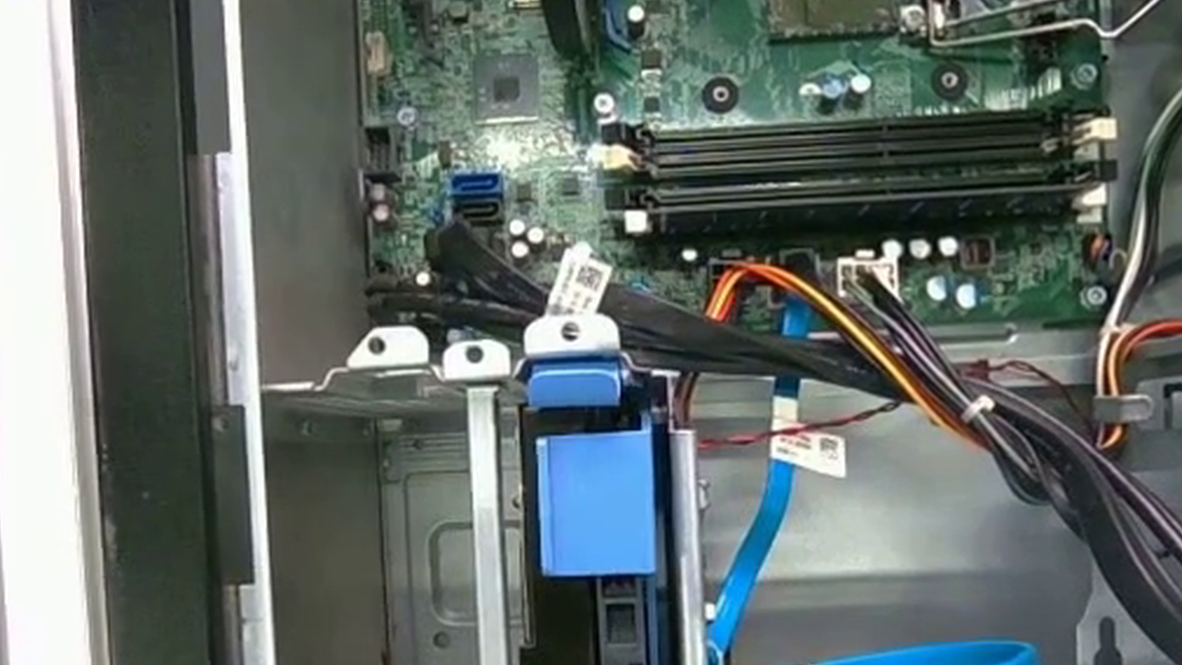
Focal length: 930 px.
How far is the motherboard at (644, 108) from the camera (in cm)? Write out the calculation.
Physical size: about 24.4 cm
Edge pixels: (366, 108), (1103, 108)
Size in the image = 1103 - 366 = 737 px
Distance = focal length * physical size / size in the image = 930 * 24.4 / 737 = 30.8 cm
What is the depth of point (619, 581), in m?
0.176
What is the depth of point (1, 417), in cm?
34.4
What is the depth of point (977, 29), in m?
0.302
